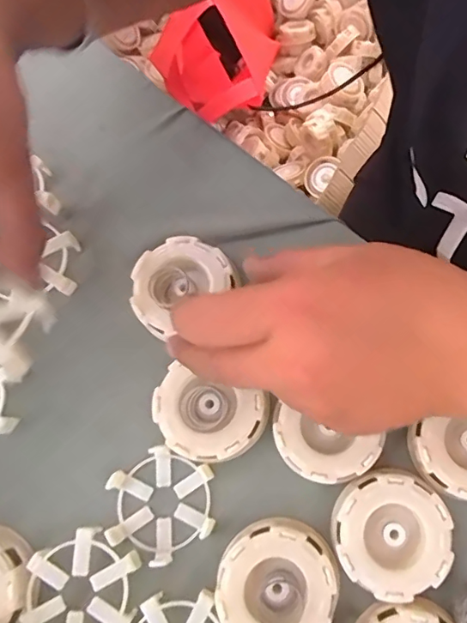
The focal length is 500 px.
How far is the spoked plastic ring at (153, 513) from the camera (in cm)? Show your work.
Opposite edges: (160, 445), (160, 567)
Physical size ≈ 6.7 cm
Size in pixels = 567 - 445 = 122 px
Distance from the camera = focal length × physical size / size in pixels = 500 × 6.7 / 122 = 27.5 cm
